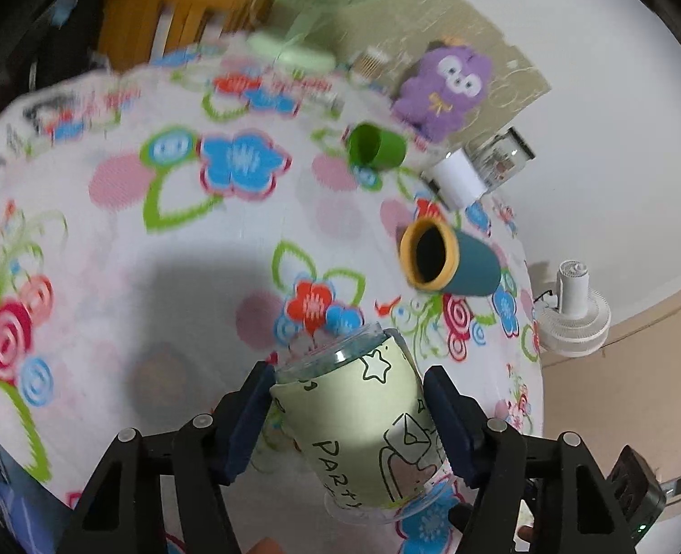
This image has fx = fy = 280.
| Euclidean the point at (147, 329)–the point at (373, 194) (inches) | 9.5 |
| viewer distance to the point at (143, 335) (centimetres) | 12.6 |
